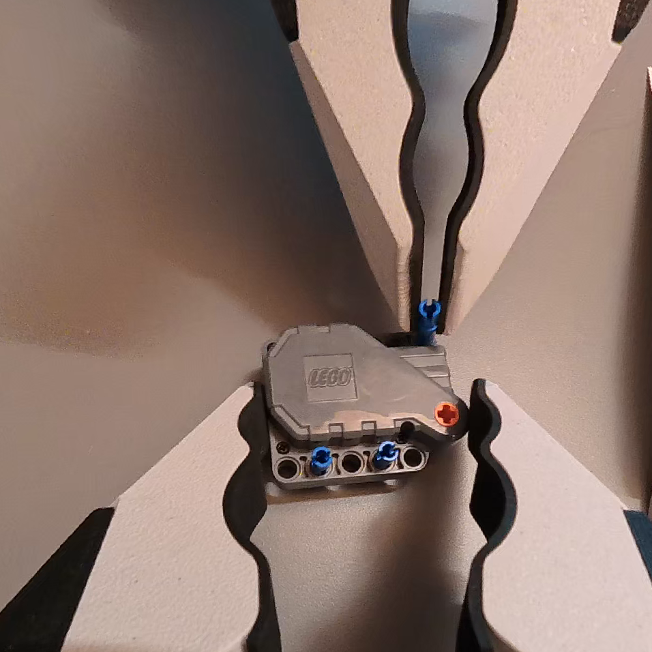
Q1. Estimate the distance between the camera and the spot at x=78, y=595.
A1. 72 millimeters

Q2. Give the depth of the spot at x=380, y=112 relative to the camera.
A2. 119 millimeters

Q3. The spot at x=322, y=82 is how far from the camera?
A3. 120 millimeters

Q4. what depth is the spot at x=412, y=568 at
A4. 135 millimeters

